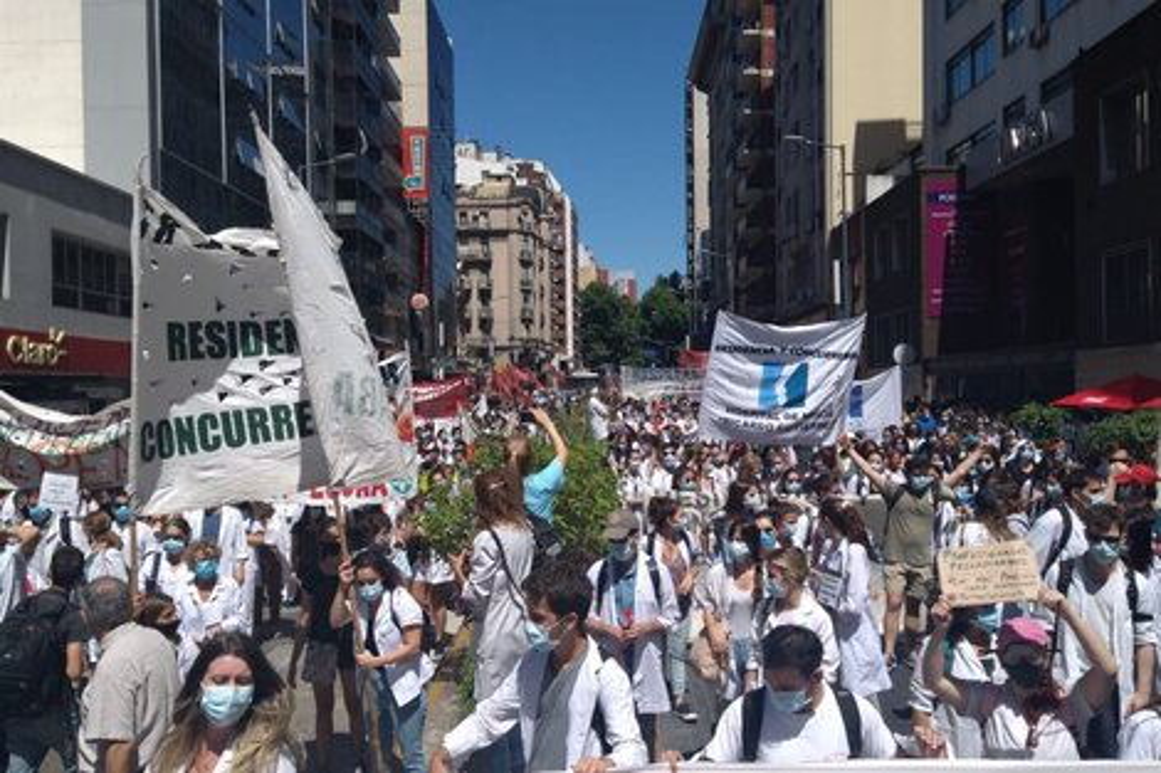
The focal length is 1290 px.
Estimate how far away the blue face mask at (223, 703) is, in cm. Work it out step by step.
Edges: (199, 702), (252, 702)
Physical size ≈ 16.6 cm
Size in pixels = 252 − 199 = 53 px
Distance from the camera = focal length × physical size / size in pixels = 1290 × 16.6 / 53 = 404.0 cm
